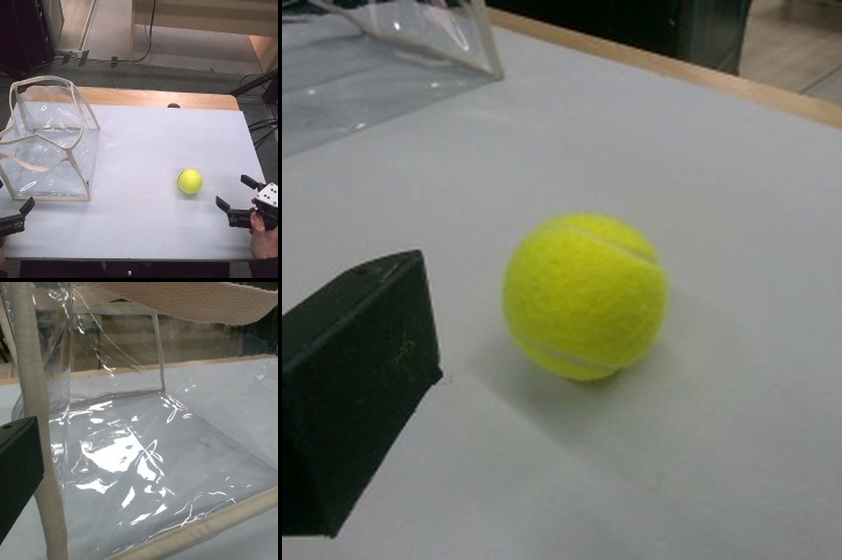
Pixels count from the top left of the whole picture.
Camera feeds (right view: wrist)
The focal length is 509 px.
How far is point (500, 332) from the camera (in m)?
0.233
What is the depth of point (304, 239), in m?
0.279
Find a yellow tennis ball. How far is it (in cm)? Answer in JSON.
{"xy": [588, 294], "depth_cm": 17.3}
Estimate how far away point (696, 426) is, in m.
0.199
